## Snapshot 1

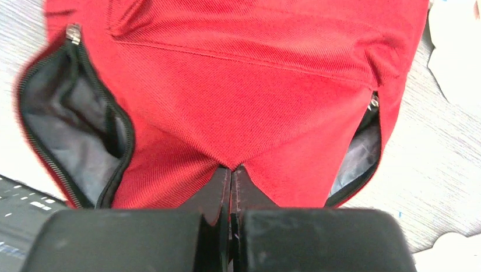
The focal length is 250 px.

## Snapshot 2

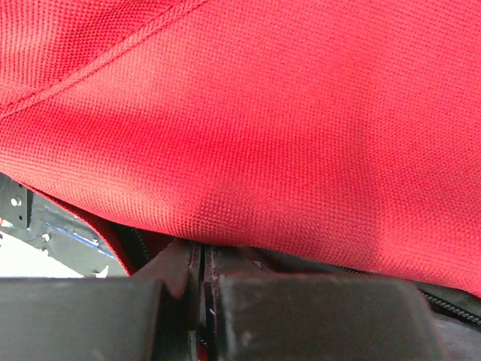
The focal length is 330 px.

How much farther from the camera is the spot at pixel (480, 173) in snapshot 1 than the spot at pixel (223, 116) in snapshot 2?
23.1 cm
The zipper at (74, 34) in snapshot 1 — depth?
~16.3 cm
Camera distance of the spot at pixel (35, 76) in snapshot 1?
~16.3 cm
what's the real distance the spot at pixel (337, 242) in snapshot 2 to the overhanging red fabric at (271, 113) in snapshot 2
~5.2 cm
